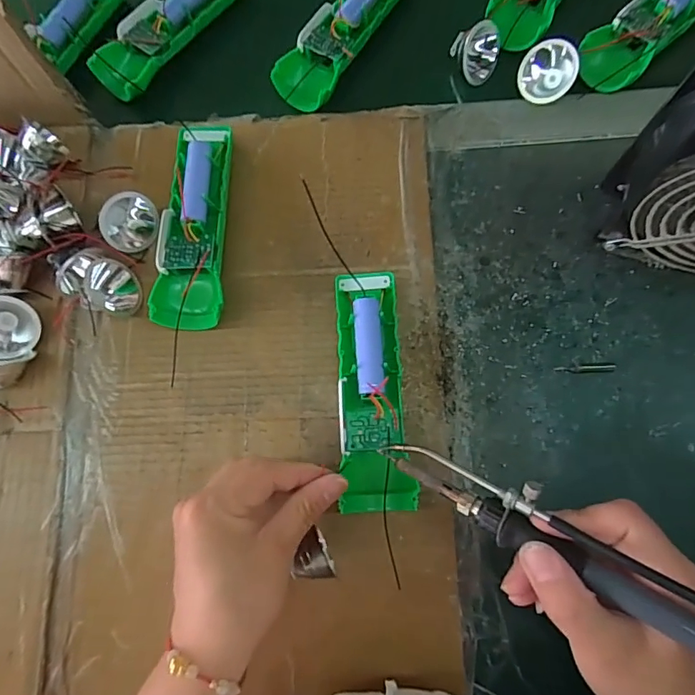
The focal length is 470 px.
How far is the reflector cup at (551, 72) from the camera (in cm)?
36.6
